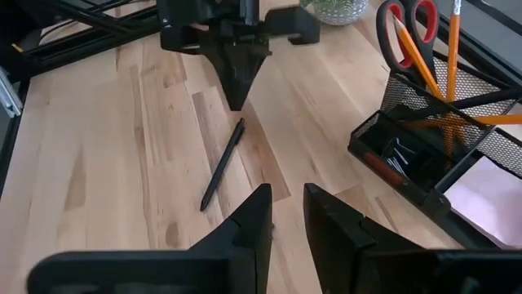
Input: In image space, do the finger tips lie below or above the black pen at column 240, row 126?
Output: below
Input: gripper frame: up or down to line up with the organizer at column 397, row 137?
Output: down
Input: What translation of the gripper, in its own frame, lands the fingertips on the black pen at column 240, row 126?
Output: 49 millimetres to the left; 50 millimetres down; 272 millimetres forward
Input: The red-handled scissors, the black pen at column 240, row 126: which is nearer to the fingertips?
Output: the red-handled scissors
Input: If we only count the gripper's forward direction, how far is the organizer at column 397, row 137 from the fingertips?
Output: 207 millimetres
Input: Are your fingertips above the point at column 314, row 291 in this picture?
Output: yes
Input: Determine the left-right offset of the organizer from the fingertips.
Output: 147 millimetres to the right
